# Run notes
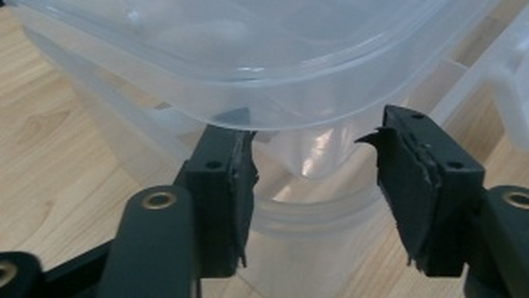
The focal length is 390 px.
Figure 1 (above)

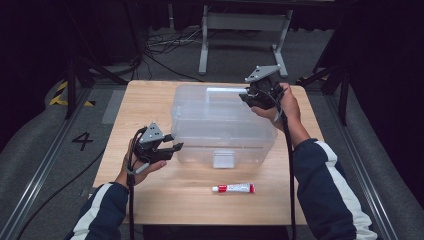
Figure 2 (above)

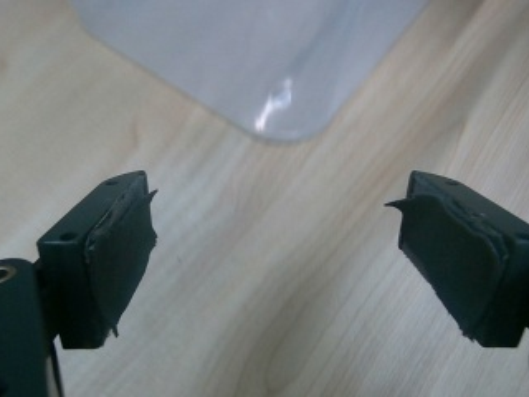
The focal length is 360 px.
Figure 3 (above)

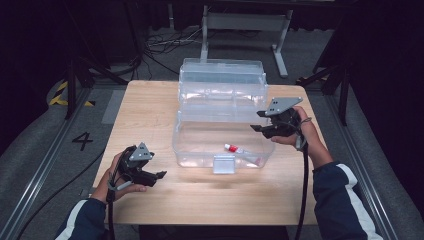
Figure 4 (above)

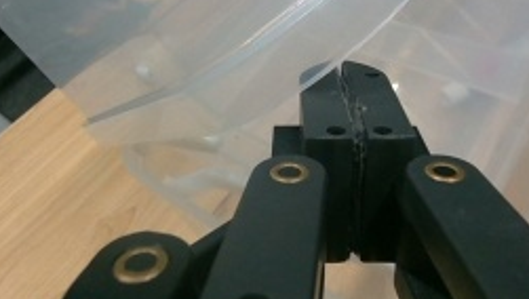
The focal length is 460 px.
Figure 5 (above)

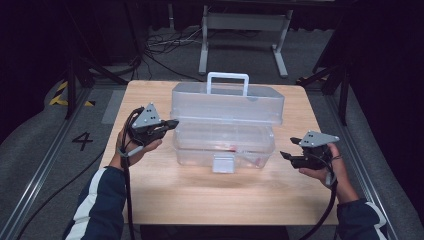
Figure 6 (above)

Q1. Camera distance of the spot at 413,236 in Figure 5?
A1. About 3 inches

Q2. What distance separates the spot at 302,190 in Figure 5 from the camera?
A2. About 3 inches

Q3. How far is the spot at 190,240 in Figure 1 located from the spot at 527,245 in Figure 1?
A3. About 2 inches

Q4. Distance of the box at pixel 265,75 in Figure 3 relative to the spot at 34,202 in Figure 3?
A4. About 5 inches

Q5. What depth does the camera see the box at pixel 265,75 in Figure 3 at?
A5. About 8 inches

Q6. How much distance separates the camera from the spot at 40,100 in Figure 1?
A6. About 12 inches

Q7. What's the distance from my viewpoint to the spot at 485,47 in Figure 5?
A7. About 13 inches

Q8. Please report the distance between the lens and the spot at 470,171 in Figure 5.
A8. About 3 inches

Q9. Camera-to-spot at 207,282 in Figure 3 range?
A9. About 6 inches

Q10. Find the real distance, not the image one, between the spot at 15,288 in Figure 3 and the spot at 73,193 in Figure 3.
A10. About 5 inches

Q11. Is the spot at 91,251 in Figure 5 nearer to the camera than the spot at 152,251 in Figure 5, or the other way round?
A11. The spot at 152,251 in Figure 5

